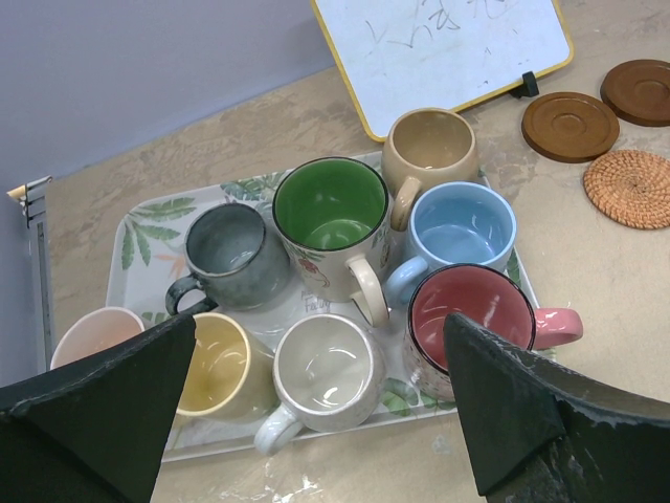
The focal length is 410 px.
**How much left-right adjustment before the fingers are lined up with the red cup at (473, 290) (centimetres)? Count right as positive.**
11.4

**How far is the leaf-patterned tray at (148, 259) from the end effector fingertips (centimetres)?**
40.7

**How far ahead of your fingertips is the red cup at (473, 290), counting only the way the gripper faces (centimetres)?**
11.2

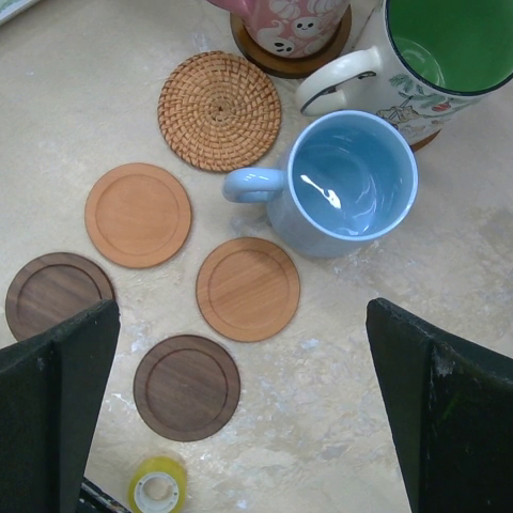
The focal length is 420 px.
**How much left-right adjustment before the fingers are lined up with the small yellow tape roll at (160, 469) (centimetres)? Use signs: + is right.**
-6.8

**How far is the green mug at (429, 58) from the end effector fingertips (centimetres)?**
32.7

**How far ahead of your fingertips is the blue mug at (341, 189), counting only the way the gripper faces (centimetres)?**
19.8

